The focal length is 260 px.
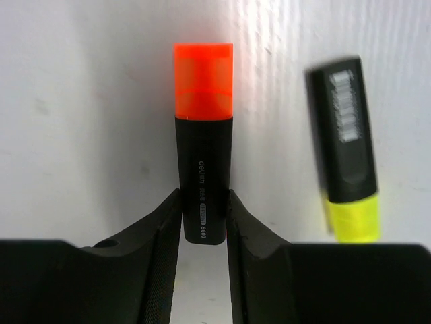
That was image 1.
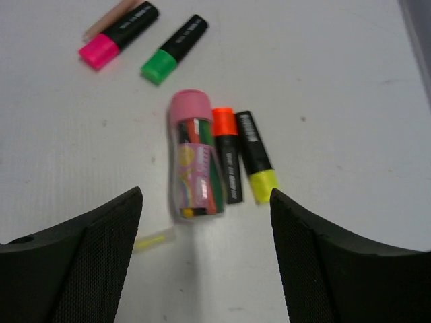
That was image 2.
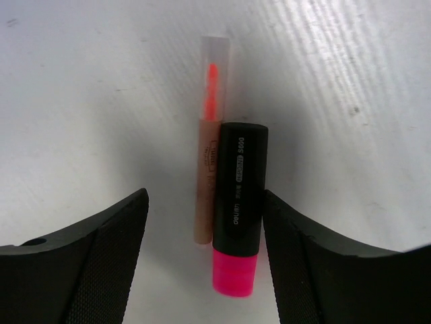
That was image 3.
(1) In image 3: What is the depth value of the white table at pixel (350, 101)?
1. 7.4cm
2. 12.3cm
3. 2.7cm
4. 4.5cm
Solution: 2
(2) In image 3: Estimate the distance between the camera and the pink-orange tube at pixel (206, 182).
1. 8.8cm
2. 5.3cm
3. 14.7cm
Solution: 3
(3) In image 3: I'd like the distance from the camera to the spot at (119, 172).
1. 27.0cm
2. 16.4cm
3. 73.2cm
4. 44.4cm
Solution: 2
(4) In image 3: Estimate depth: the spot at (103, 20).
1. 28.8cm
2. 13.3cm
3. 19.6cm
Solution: 2
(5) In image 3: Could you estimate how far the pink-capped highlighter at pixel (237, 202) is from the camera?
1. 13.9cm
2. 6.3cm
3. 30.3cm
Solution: 1
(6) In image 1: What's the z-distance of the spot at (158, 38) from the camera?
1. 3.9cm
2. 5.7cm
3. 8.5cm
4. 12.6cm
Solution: 4
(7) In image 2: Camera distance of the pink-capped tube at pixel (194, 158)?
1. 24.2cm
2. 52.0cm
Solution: 1
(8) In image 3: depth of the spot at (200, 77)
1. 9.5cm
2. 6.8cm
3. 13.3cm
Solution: 3
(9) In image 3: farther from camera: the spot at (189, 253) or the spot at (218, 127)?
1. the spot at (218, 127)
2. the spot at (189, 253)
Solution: 2
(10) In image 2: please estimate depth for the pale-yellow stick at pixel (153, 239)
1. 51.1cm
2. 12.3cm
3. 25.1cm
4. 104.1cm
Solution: 3
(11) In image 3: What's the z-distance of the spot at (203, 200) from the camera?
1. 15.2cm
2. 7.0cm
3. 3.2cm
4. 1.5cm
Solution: 1
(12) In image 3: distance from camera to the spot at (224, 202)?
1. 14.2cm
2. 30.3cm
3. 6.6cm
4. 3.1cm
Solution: 1
